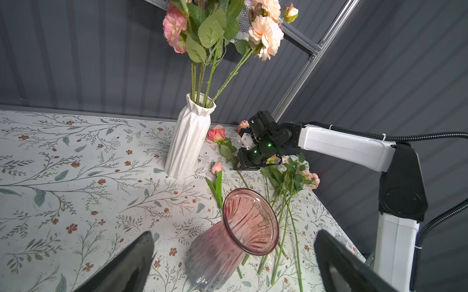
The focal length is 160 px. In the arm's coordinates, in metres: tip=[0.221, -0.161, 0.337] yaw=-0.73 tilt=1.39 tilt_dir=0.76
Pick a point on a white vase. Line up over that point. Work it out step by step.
White vase: pixel (194, 121)
Going straight down, the gripper lands: below the picture
Error right in the picture ≈ -0.043 m
Error up in the picture ≈ 0.293 m
Picture right, in the arm's axes = (cos(yaw), sin(yaw)) = (cos(-0.73), sin(-0.73)) = (0.745, -0.667)
Picture up, in the arm's axes = (-sin(yaw), cos(yaw)) = (0.667, 0.745)
Move = error right × picture right + error up × picture up = -0.043 × (0.745, -0.667) + 0.293 × (0.667, 0.745) = (0.163, 0.247) m
Target = tip + move = (0.221, -0.161) + (0.163, 0.247) = (0.384, 0.086) m
Length of the move = √(0.163² + 0.247²) = 0.296 m
Lined up already (within 0.02 m)? 0.296 ≥ 0.02, so no
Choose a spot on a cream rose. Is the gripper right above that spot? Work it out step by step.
Cream rose: pixel (265, 32)
Going straight down, the gripper lands: below the picture
Error right in the picture ≈ 0.037 m
Error up in the picture ≈ 0.352 m
Picture right, in the arm's axes = (cos(yaw), sin(yaw)) = (cos(-0.73), sin(-0.73)) = (0.745, -0.667)
Picture up, in the arm's axes = (-sin(yaw), cos(yaw)) = (0.667, 0.745)
Move = error right × picture right + error up × picture up = 0.037 × (0.745, -0.667) + 0.352 × (0.667, 0.745) = (0.262, 0.238) m
Target = tip + move = (0.221, -0.161) + (0.262, 0.238) = (0.483, 0.077) m
Length of the move = √(0.262² + 0.238²) = 0.354 m
Lined up (within 0.02 m)? 0.354 ≥ 0.02, so no
